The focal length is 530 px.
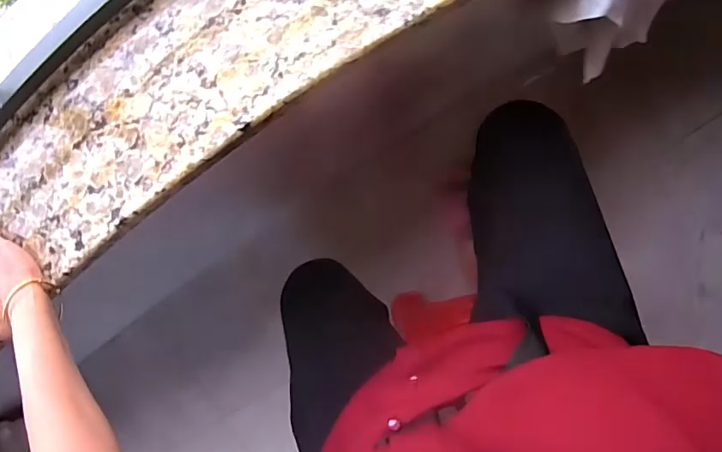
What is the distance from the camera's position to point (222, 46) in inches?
16.11

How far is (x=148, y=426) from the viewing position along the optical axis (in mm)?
1152

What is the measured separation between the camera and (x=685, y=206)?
962 millimetres

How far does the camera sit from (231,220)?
41.88 inches

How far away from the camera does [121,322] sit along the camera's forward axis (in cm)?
109.8

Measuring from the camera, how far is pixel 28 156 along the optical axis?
1.445 feet

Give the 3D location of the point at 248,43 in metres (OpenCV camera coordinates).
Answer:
(-0.094, -0.147, 0.407)

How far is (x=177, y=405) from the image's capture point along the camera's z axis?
1145mm

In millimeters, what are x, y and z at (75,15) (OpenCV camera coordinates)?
(-255, -182, 390)

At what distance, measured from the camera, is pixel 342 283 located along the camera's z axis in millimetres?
719

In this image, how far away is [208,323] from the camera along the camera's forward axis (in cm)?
111.1

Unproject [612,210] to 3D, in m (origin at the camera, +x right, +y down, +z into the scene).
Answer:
(0.538, -0.036, 1.049)
